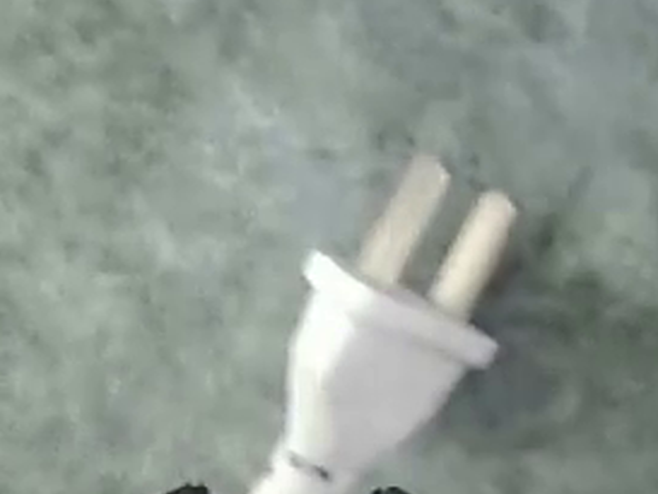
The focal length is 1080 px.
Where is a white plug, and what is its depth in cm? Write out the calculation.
Location: (382, 353)
Edges: (306, 311), (425, 423)
Span in the image = sqrt((425 - 306)**2 + (423 - 311)**2) = 163 px
True span ~ 2.1 cm
Depth = focal length * true span / span in the image = 1080 * 2.1 / 163 = 13.9 cm
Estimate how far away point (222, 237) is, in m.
0.145
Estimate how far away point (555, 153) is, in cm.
13.1
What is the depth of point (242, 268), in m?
0.144
